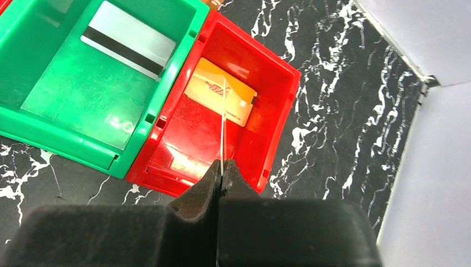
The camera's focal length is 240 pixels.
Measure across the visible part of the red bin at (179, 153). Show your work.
Actual size ≈ 11.9 cm
Edge pixels: (169, 94), (275, 149)
Size in pixels = √((275 − 169)² + (149 − 94)²) = 119 px
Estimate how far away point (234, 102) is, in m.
0.317
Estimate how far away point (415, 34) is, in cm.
46.5
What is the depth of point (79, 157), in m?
0.211
